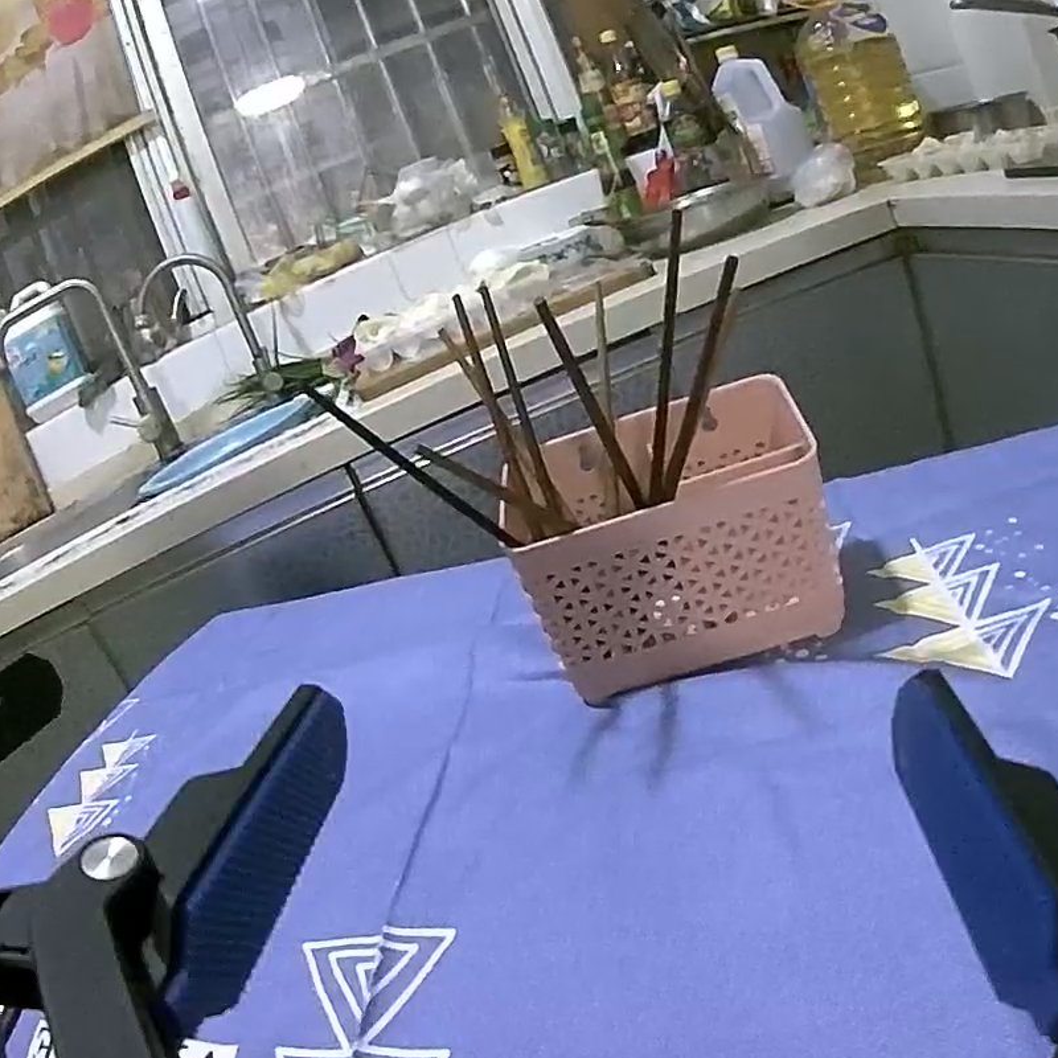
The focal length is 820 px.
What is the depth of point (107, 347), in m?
1.23
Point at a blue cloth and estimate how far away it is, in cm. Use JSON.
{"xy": [622, 999], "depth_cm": 26.1}
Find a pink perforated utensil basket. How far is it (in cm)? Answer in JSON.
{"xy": [717, 575], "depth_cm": 40.1}
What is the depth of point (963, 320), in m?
0.95
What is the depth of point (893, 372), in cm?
104.4
